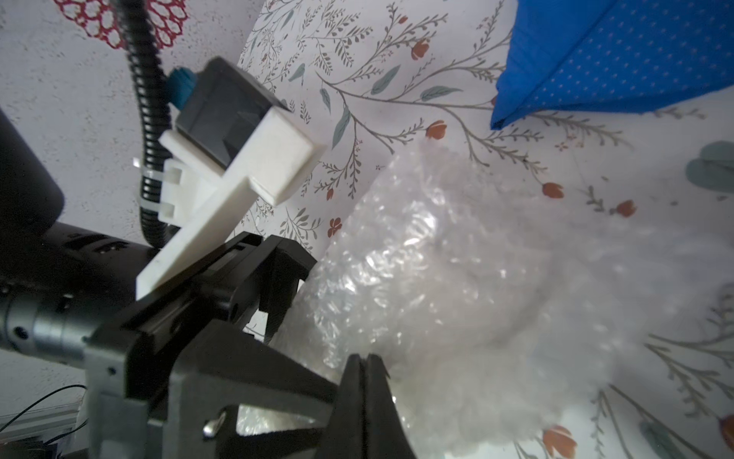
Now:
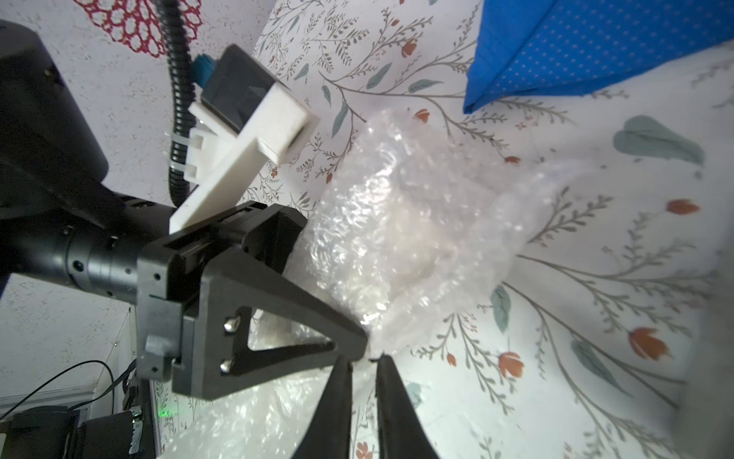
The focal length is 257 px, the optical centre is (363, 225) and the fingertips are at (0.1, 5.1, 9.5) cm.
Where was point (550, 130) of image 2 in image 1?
[600, 154]
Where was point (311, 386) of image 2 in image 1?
out of view
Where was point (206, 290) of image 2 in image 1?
[177, 392]
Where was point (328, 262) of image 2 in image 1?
[338, 336]
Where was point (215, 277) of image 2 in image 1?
[189, 375]
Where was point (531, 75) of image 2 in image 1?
[578, 88]
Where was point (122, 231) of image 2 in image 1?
[79, 288]
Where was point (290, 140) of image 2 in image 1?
[290, 180]
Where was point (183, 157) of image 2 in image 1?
[157, 195]
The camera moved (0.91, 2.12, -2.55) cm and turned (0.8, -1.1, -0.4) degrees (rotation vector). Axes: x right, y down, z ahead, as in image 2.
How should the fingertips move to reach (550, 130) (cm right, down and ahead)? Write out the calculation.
Same point in image 1: (600, 154)
Lens distortion: small
Without the rotation = (600, 154) rotated by (-0.8, 1.1, 0.4) degrees = (609, 158)
Disparity in x = 609 - 550 = 59 px
Pixels from centre = 609 - 363 = 246 px
Depth = (focal length * move right - pixels from centre * move ahead) / disparity = (257 * 0.91 - 246 * (-2.55)) / 59 = (233.87 - (-627.3)) / 59 = 861.17 / 59 = 14.6 cm
Right of the camera ~ 10.7 cm
Down from the camera ~ -5.0 cm
Offset = (right, down, depth) - fingertips = (10.7, -5.0, 14.6) - (0.1, 5.1, 9.5) = (10.6, -10.1, 5.1) cm
Would the fingertips close on that exact spot? no
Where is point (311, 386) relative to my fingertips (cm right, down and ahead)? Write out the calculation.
Same point in image 1: out of view, so can't triangulate
Estimated depth ~ 14.0 cm
Right of the camera ~ -2.9 cm
Down from the camera ~ 8.2 cm
Offset = (right, down, depth) - fingertips = (-2.9, 8.2, 14.0) - (0.1, 5.1, 9.5) = (-3.0, 3.1, 4.5) cm
Would the fingertips close on that exact spot? no
